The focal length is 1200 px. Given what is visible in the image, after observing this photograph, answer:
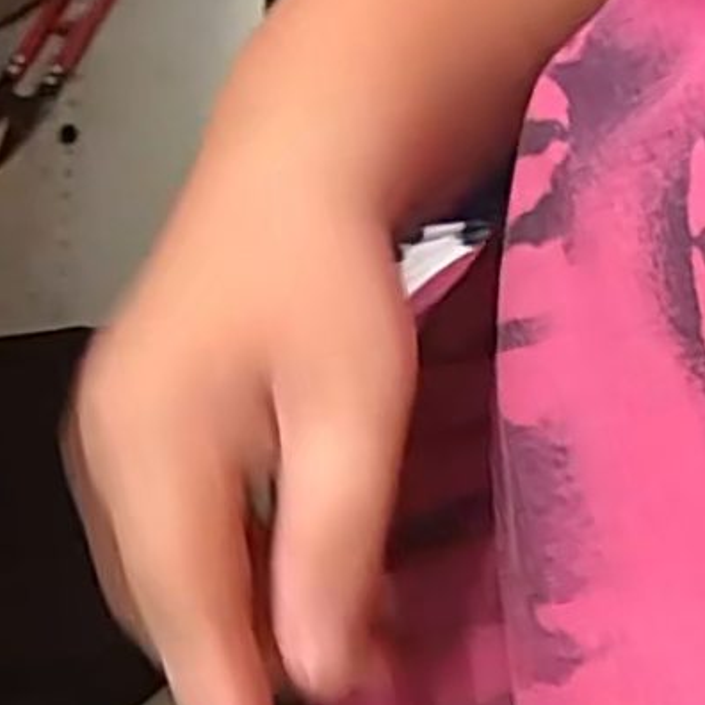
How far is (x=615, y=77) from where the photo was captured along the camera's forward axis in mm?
270

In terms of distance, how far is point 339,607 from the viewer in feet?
0.773

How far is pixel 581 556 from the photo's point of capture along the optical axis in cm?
24.0

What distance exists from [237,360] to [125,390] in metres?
0.022

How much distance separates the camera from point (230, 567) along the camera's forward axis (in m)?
0.232

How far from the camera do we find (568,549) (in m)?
0.242

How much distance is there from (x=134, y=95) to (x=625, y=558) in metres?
0.291

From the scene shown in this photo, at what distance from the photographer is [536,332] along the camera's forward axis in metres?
0.263

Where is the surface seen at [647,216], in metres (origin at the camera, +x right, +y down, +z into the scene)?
(0.061, -0.028, 0.246)

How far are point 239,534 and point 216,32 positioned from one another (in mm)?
281

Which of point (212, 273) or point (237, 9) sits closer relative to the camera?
point (212, 273)

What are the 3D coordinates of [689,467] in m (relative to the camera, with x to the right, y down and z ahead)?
(0.066, 0.022, 0.232)

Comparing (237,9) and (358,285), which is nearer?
(358,285)

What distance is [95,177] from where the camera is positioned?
0.436 m

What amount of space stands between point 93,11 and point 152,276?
254mm

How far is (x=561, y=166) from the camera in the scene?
266mm

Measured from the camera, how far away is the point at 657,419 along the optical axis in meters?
0.238

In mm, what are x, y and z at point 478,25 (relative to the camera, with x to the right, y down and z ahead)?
(33, -84, 306)

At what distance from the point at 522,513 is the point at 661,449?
0.034 meters

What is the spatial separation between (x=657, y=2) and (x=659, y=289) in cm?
7.2
